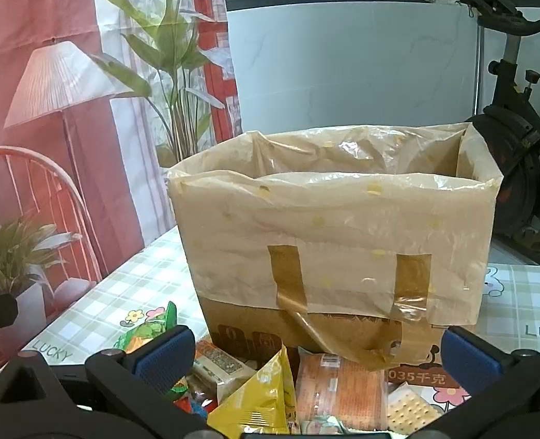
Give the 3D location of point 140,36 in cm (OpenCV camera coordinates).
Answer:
(-27.1, -36.7, 68.9)

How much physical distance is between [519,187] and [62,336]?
1395 millimetres

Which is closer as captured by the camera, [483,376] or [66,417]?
[66,417]

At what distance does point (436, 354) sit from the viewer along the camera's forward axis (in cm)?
31.7

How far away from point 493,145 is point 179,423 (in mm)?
1443

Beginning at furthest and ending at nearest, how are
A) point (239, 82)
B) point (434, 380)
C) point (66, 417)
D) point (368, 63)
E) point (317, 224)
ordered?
point (368, 63)
point (239, 82)
point (434, 380)
point (317, 224)
point (66, 417)

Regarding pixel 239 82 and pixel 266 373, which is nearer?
pixel 266 373

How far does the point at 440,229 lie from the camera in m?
0.265

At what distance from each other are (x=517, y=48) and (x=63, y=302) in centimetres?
144.3

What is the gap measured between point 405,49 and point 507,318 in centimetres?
126.0

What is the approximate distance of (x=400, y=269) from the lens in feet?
0.958

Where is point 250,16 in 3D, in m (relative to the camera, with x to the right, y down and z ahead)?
(-0.078, -0.665, 1.147)

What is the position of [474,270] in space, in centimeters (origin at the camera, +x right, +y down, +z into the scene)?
(15.8, 3.9, 26.9)

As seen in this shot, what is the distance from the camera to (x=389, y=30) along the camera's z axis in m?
1.304

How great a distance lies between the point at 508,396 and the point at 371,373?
0.265 m

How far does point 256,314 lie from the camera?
0.383 m

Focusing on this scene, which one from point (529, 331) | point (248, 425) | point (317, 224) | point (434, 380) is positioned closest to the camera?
point (248, 425)

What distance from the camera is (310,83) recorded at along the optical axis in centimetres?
129.3

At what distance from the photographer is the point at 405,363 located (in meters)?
0.336

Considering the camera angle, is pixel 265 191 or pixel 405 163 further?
pixel 405 163

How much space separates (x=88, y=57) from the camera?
601 mm

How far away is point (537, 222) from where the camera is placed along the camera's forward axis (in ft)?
4.072

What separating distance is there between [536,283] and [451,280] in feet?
0.950
